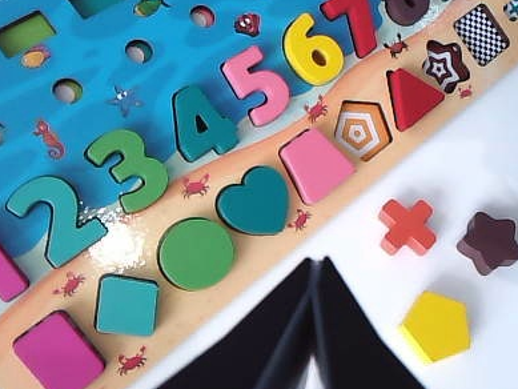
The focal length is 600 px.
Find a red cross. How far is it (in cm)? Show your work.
Location: (408, 227)
Opposite edges: (385, 227), (430, 227)
Span in the image = 430 − 385 = 45 px
Actual span ≈ 2.4 cm
Depth = focal length × actual span ÷ span in the image = 600 × 2.4 ÷ 45 = 32.0 cm
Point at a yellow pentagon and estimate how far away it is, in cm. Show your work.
Location: (434, 327)
Opposite edges: (422, 292), (448, 357)
Span in the image = √((448 − 422)² + (357 − 292)²) = 70 px
Actual span ≈ 3.4 cm
Depth = focal length × actual span ÷ span in the image = 600 × 3.4 ÷ 70 = 29.1 cm
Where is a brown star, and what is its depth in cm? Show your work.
Location: (492, 241)
Opposite edges: (471, 220), (512, 263)
Span in the image = √((512 − 471)² + (263 − 220)²) = 59 px
Actual span ≈ 3.1 cm
Depth = focal length × actual span ÷ span in the image = 600 × 3.1 ÷ 59 = 31.5 cm
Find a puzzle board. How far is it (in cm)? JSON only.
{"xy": [73, 55], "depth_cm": 28.9}
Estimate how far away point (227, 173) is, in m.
0.304
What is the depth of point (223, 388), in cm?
7.1
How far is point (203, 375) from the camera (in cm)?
7.4
